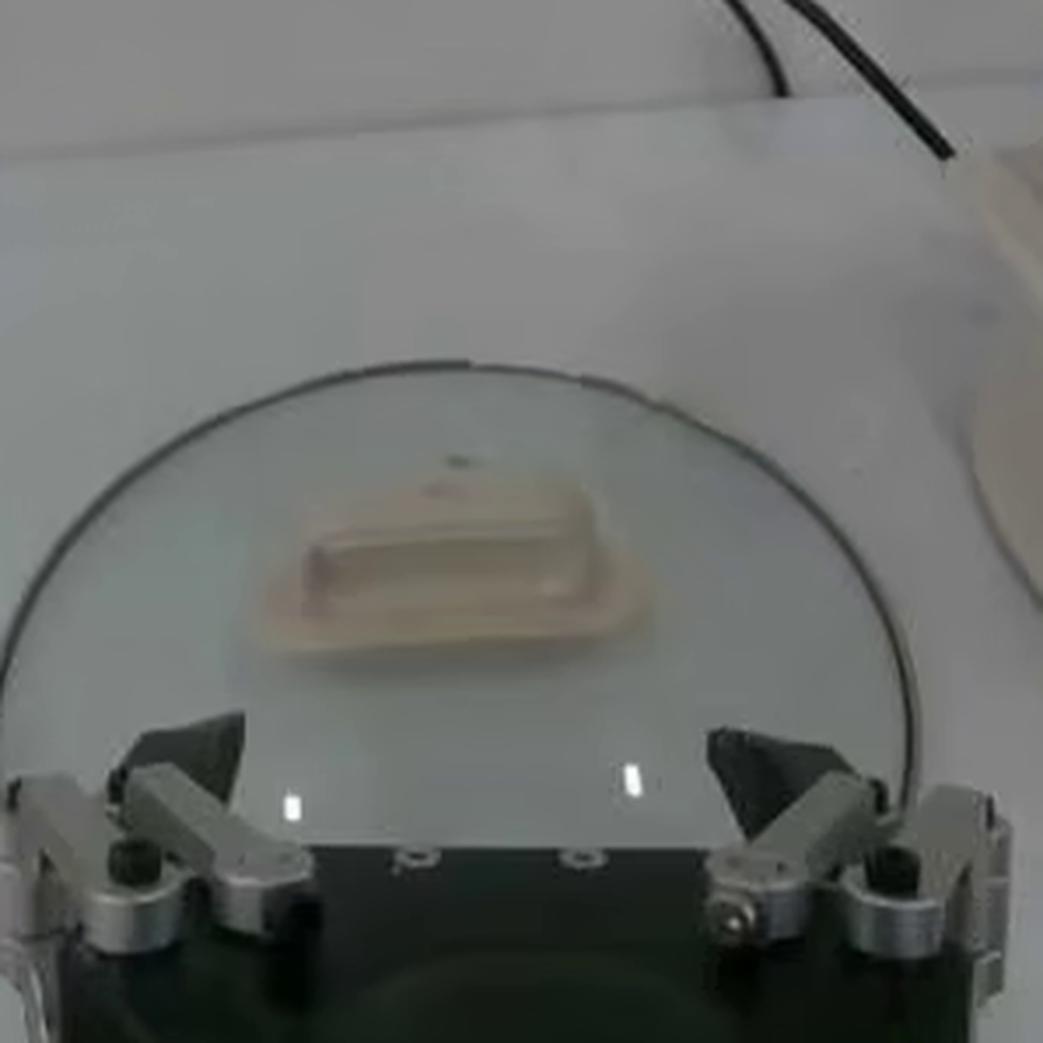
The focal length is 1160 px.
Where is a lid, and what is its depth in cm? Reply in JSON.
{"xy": [463, 568], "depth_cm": 33.6}
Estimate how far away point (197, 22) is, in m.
0.568
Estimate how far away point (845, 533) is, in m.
0.395
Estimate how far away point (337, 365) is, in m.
0.466
